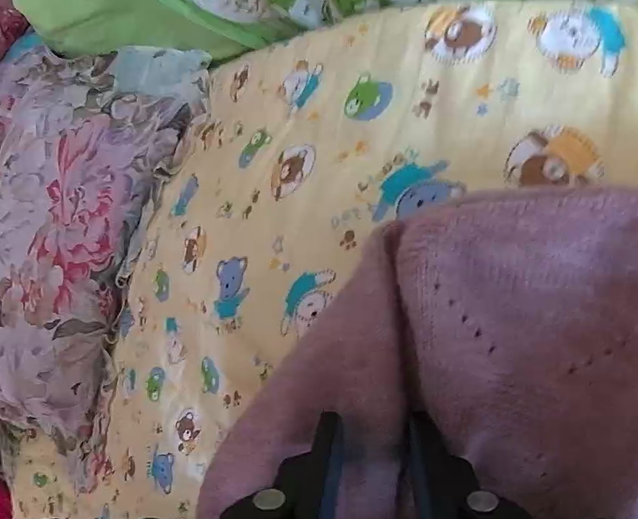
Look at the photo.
(1) Distance from the surface at (629, 305) to the surface at (293, 81) in inches? Return JSON.
Solution: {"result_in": 7.8}
(2) How much distance lies between the surface at (116, 445) and the surface at (632, 364), point to point in inches? Return JSON.
Solution: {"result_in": 14.5}
(3) Please tell me the depth of the surface at (629, 305) as seen from the camera. (Unit: inches) Return JSON.
Solution: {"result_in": 2.8}
(4) Range to the surface at (41, 387) in inches? Return JSON.
Solution: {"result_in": 12.8}
(5) Which object has the greater depth, the surface at (116, 445) or the surface at (632, 364)? Return JSON.
Solution: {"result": "surface at (116, 445)"}
(6) Please give distance of the surface at (41, 387) from the surface at (121, 436). (Unit: inches) Return JSON.
Solution: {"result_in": 4.7}
(7) Of the surface at (293, 81) and the surface at (121, 436), which has the smaller depth? Return JSON.
Solution: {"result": "surface at (293, 81)"}
(8) How far away does the surface at (116, 131) sit from the point where this was shot in inches? Return JSON.
Solution: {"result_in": 13.2}
